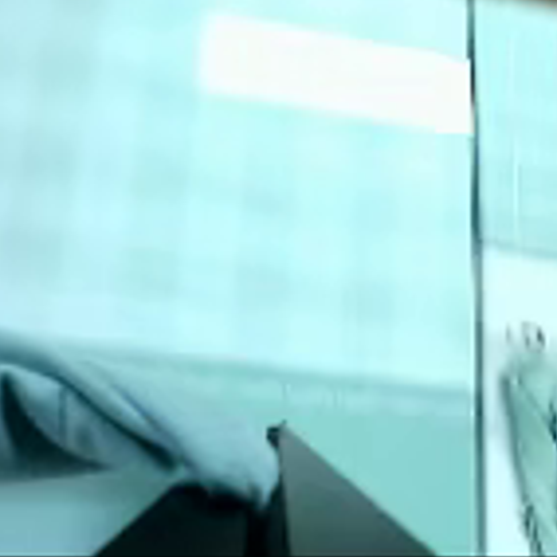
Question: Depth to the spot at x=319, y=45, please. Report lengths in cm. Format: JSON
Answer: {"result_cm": 72.7}

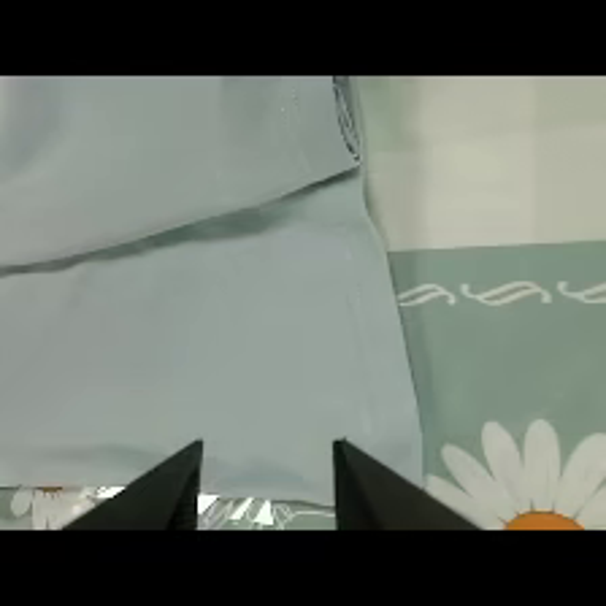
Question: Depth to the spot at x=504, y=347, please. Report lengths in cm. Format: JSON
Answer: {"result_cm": 25.5}

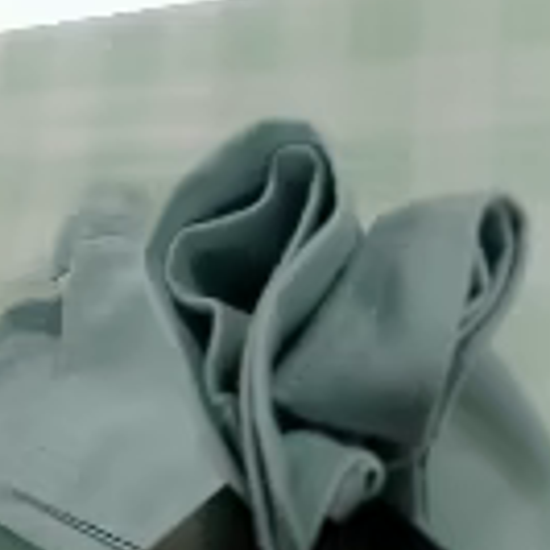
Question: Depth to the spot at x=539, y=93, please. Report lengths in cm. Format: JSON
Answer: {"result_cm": 43.5}

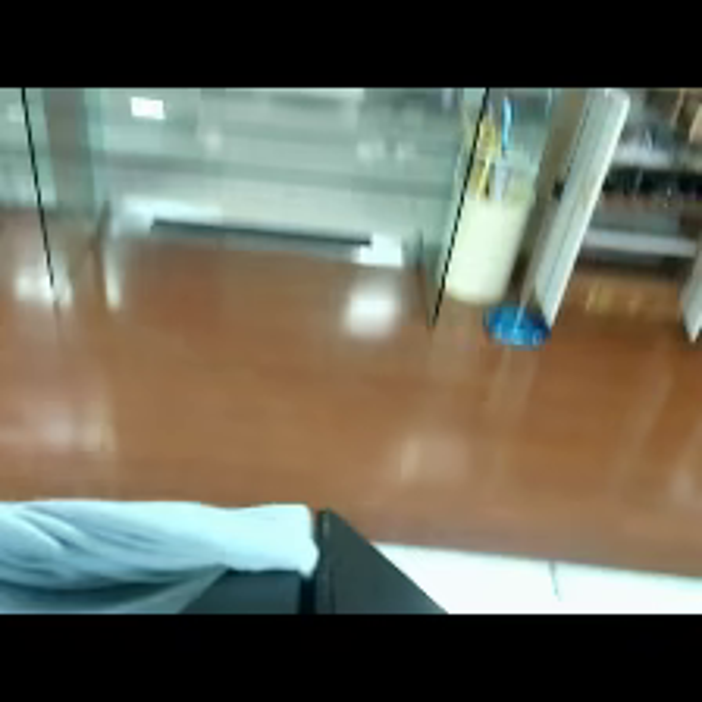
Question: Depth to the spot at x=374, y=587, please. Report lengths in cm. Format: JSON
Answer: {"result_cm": 14.3}

